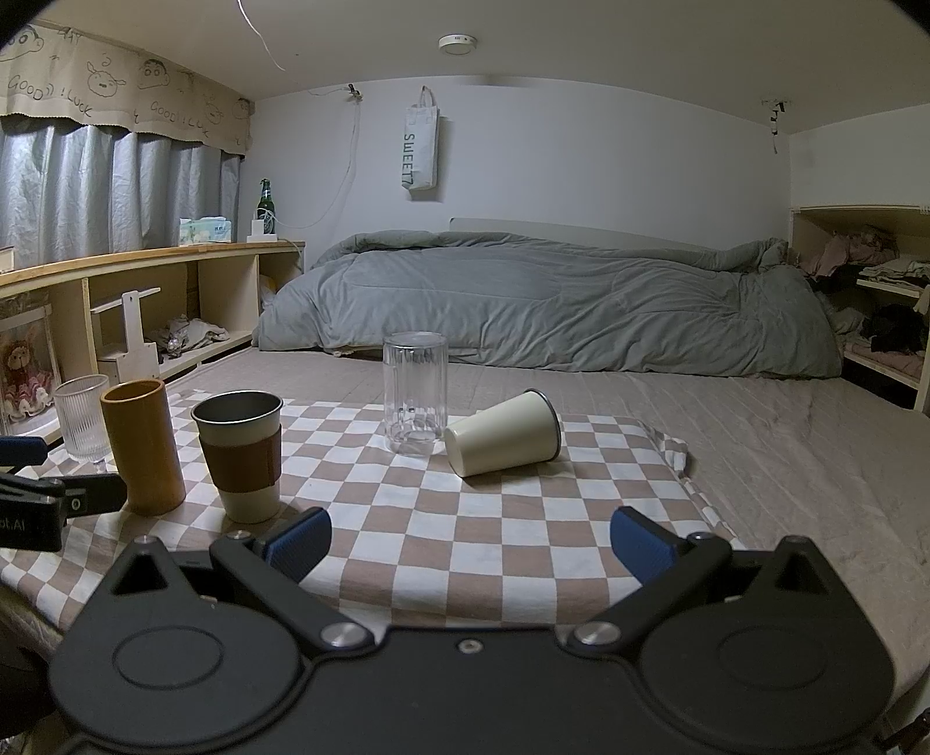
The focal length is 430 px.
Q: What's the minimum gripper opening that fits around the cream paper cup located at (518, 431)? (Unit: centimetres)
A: 6.6 cm
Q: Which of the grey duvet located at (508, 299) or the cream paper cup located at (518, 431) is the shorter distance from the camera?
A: the cream paper cup
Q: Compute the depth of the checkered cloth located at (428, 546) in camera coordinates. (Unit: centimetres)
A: 33.8 cm
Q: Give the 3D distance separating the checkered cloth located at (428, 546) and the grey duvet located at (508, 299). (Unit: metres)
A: 0.952 m
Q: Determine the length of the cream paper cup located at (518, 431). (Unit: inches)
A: 4.7 in
